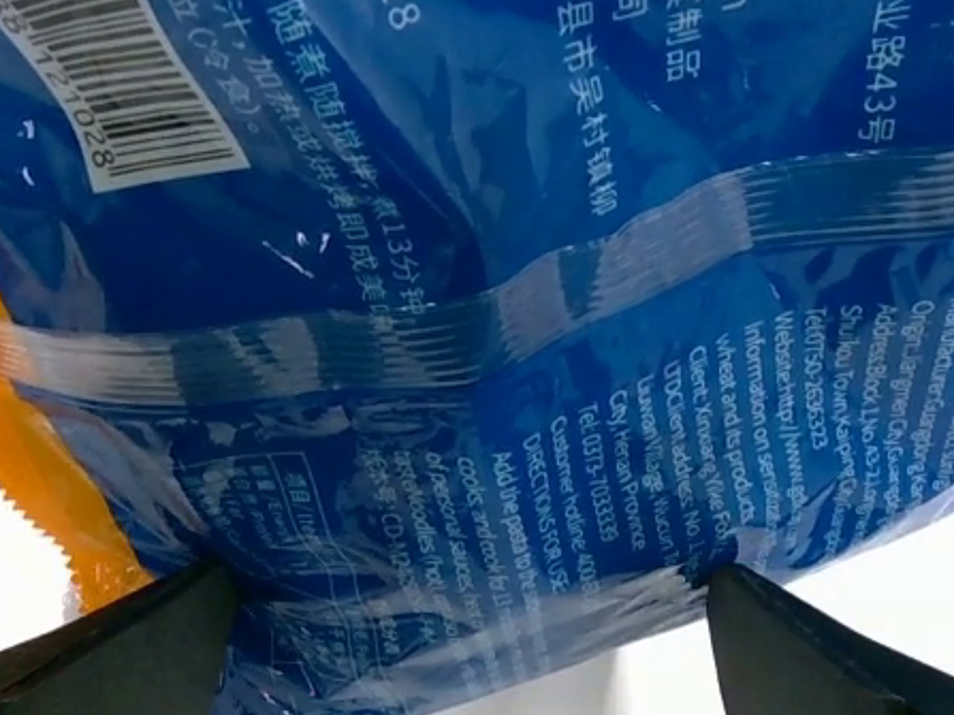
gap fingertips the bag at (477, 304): 6.1 cm
